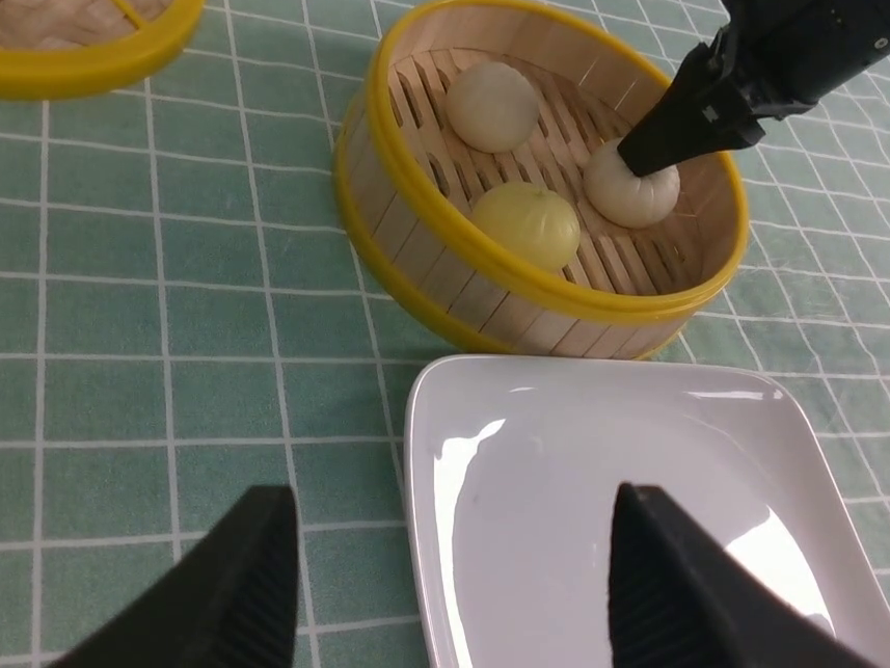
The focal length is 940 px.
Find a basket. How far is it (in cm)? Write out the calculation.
Pixel: (602, 311)
Opposite edges: (374, 57), (686, 319)
Size in the image = sqrt((686 - 374)**2 + (319 - 57)**2) = 407 px
True size ~ 20.2 cm
Depth = focal length * true size / size in the image = 940 * 20.2 / 407 = 46.7 cm
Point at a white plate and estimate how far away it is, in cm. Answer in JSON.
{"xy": [533, 430], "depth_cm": 44.8}
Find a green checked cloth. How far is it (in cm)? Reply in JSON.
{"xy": [80, 334], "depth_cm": 39.4}
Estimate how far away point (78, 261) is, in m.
0.413
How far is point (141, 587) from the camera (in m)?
0.344
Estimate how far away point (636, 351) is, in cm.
48.0
